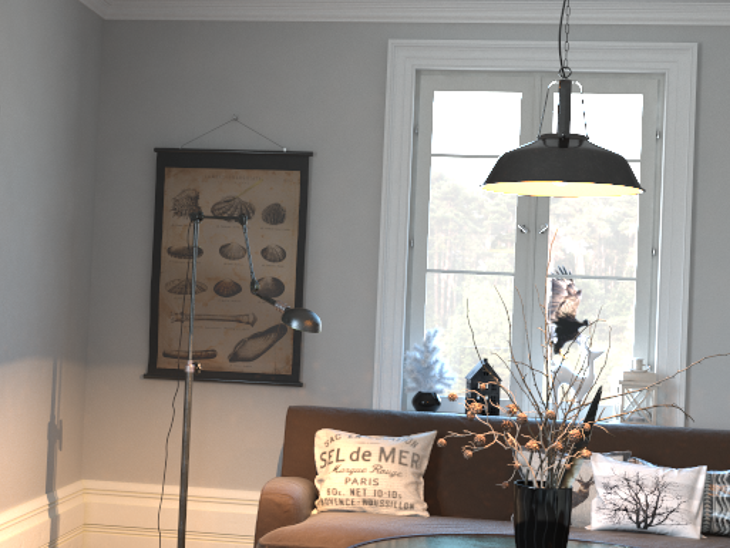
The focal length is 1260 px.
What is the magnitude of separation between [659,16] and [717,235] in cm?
105

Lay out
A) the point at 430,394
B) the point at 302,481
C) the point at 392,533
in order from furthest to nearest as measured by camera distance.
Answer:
the point at 430,394, the point at 302,481, the point at 392,533

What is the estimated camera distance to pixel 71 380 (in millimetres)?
5996

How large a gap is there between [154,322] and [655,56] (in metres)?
2.70

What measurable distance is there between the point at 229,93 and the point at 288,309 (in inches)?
74.0

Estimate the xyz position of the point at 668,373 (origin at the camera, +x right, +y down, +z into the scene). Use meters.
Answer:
(1.40, 0.46, 5.91)

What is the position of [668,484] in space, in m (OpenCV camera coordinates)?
(1.18, 0.82, 5.02)

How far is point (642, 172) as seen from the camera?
6.01 m

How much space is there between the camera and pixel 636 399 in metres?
5.78

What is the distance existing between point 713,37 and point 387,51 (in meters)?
1.51

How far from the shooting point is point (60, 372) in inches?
229

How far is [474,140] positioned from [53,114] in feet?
6.52

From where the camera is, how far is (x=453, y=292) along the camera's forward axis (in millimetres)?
6087

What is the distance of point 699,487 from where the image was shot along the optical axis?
16.6 ft

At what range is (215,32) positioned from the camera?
20.3ft

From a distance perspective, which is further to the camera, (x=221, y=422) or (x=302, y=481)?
(x=221, y=422)

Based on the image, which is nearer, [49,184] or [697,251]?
[49,184]

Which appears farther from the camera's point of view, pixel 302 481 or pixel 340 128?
pixel 340 128

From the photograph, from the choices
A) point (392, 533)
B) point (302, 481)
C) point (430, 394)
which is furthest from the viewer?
point (430, 394)

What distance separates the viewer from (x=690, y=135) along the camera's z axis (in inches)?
233

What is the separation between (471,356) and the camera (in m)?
6.07

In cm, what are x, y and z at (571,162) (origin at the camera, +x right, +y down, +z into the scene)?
(60, -32, 371)

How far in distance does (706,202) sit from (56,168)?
3.00m
